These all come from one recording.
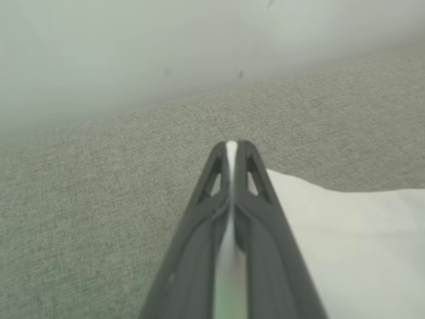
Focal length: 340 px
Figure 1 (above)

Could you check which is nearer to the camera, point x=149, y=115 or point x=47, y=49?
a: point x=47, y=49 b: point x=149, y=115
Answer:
b: point x=149, y=115
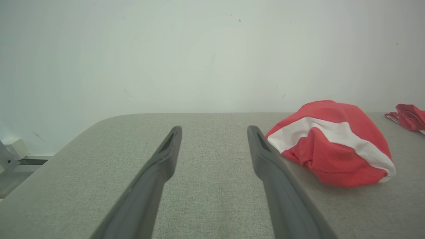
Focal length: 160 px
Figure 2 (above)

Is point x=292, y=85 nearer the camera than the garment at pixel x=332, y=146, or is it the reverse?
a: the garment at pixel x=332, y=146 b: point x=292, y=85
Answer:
a: the garment at pixel x=332, y=146
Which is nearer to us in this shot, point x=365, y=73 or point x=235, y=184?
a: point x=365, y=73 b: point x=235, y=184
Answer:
b: point x=235, y=184
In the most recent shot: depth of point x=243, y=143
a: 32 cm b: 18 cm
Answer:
a: 32 cm
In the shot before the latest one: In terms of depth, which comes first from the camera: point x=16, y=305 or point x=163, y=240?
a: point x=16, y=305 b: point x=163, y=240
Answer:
a: point x=16, y=305
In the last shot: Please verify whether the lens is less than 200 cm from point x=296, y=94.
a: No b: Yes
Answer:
b: Yes
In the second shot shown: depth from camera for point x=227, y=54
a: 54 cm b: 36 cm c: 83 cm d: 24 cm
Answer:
a: 54 cm
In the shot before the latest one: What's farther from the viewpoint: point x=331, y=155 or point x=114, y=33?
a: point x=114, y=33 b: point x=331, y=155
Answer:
a: point x=114, y=33
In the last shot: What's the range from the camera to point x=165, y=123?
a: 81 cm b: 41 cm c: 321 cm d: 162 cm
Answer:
b: 41 cm
